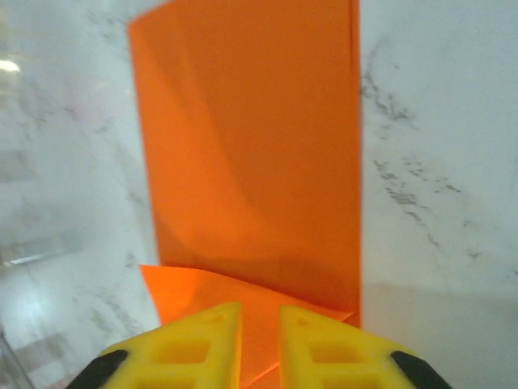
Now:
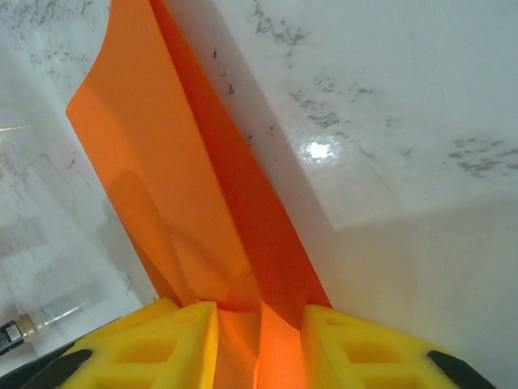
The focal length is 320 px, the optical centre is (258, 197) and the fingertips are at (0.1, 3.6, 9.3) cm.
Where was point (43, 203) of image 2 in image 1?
[53, 153]
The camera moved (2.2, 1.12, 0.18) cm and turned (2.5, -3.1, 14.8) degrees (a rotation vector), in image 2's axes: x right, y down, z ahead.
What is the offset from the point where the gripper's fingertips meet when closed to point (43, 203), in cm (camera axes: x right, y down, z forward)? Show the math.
Same point in image 1: (53, 153)
Lens distortion: small
Without the rotation = (53, 153) rotated by (-2.5, 3.1, -14.8) degrees = (74, 218)
Disparity in x = 74 - 43 = 31 px
Pixels from centre = 74 - 258 = -184 px
Depth = (focal length × move right - pixels from centre × move ahead) / disparity = (320 × 2.2 - (-184) × 0.18) / 31 = (704 - (-33.12)) / 31 = 737.12 / 31 = 23.8 cm
Right of the camera ≈ -16.2 cm
Down from the camera ≈ 0.4 cm
From the fingertips = (right, down, depth) - fingertips = (-16.2, 0.4, 23.8) - (0.1, 3.6, 9.3) = (-16.3, -3.2, 14.5) cm
Between the fingers? no
